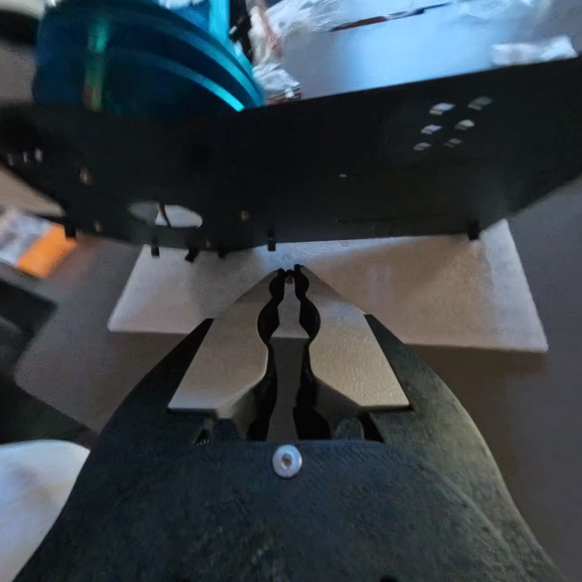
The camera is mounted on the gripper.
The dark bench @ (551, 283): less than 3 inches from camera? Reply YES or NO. NO.
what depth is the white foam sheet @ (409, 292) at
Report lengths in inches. Approximately 6.6 inches.
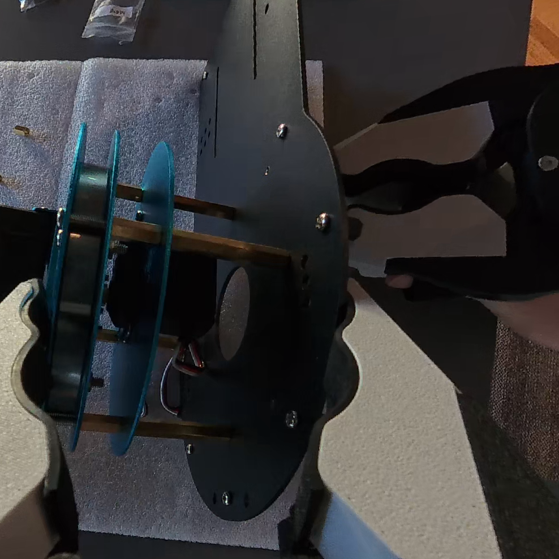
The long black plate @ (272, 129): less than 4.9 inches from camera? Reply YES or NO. NO.
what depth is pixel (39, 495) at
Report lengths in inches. Approximately 2.4 inches.
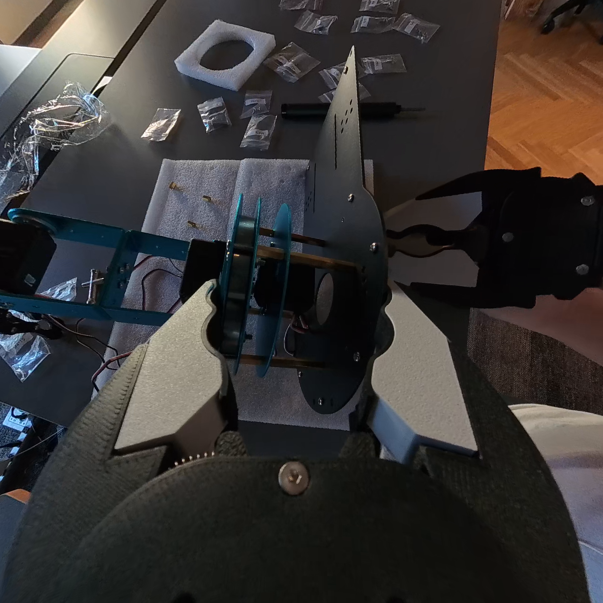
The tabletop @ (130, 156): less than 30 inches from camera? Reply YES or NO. YES.
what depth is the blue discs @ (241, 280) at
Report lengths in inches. Approximately 4.8 inches.
